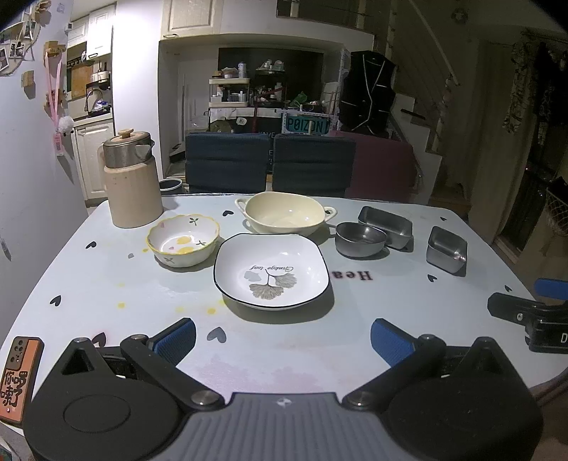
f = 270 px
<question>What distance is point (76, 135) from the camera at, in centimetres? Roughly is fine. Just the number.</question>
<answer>168</answer>
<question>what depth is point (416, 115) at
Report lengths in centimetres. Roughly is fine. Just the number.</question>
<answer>187</answer>
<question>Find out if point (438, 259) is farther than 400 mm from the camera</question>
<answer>yep</answer>
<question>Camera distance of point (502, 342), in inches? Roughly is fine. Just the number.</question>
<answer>15</answer>
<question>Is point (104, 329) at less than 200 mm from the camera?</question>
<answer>nope</answer>
